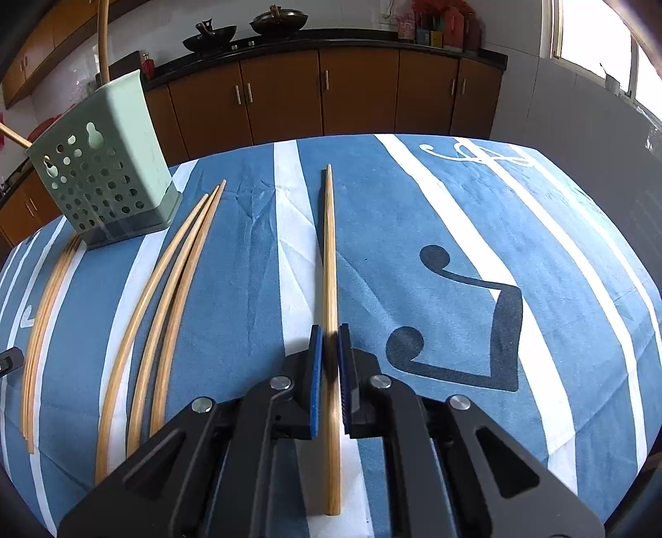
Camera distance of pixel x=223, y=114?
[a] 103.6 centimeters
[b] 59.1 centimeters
[a] 103.6 centimeters
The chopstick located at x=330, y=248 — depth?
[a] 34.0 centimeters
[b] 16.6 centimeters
[b] 16.6 centimeters
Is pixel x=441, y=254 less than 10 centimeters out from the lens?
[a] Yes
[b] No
[b] No
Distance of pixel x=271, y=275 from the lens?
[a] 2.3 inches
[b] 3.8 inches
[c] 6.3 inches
[c] 6.3 inches
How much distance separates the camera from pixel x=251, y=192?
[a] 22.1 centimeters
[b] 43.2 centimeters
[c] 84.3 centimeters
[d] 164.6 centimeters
[a] 22.1 centimeters
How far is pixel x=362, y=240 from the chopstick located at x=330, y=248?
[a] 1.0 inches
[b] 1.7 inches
[a] 1.0 inches
